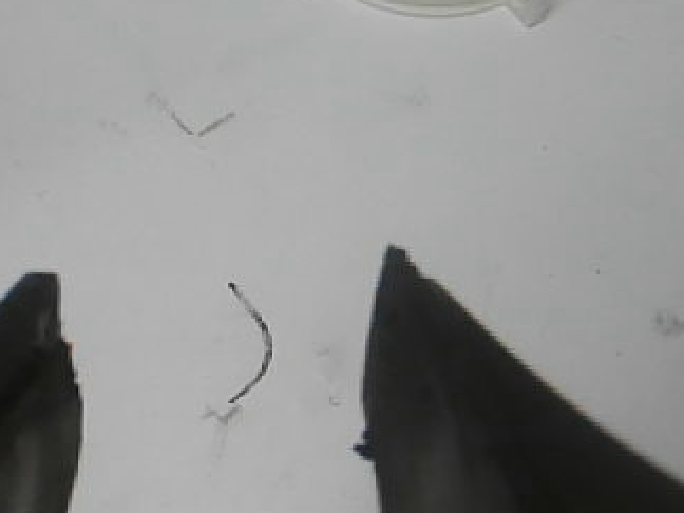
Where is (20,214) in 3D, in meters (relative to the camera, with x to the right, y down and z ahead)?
(-0.117, -0.015, 0.370)

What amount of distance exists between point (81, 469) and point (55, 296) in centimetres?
22.8

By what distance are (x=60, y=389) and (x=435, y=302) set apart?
4.1cm

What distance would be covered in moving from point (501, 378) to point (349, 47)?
32.7cm

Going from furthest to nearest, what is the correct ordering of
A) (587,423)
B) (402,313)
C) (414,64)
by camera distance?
(414,64) → (402,313) → (587,423)

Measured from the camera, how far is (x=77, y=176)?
0.38 meters

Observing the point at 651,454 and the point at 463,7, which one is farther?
the point at 463,7

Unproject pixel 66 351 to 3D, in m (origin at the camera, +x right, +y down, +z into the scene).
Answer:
(-0.030, 0.010, 0.113)

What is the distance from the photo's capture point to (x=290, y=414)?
35.0cm

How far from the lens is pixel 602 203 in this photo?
393mm

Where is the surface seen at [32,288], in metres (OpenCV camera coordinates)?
(-0.034, 0.004, 0.115)

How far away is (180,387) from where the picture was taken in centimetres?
35.1

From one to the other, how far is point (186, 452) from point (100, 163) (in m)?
0.11

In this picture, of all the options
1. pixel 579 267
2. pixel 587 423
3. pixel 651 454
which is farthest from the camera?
pixel 579 267

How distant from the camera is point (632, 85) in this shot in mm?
416

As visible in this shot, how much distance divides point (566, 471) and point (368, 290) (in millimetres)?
287

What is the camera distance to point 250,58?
1.335 feet

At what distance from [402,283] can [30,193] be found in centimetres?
28.2

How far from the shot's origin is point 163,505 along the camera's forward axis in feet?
1.10

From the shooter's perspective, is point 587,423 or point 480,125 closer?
point 587,423

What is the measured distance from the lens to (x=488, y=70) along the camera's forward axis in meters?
0.41

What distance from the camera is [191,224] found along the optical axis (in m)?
0.38

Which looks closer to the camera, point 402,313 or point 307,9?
point 402,313
